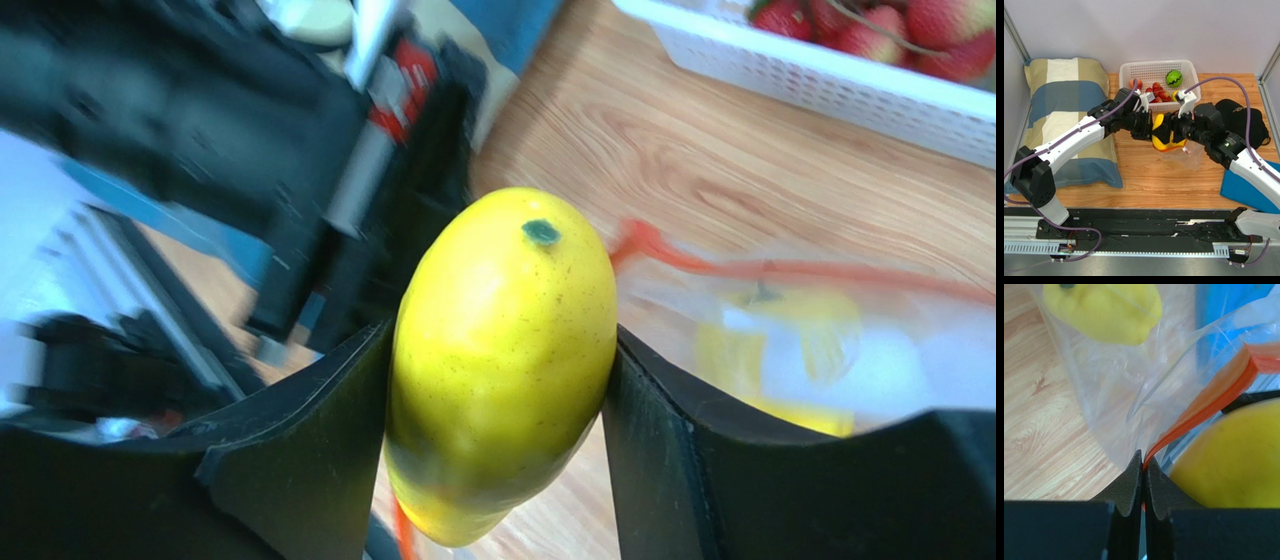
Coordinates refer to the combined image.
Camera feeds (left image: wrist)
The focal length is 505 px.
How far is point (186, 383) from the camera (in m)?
0.494
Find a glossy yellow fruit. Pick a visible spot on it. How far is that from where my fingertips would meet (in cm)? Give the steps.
Where the fingertips would meet: at (489, 336), depth ≈ 14.9 cm
Glossy yellow fruit: at (514, 292), depth ≈ 10.6 cm
Ahead = object depth − fingertip depth = 10.6 − 14.9 = -4.3 cm
Right of the fingertips ≈ 0.5 cm
Down from the fingertips ≈ -1.4 cm
Distance = √(ahead² + right² + down²) = √((-4.3)² + 0.5² + (-1.4)²) = 4.5 cm
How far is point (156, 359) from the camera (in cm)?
48.3
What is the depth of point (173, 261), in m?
0.560
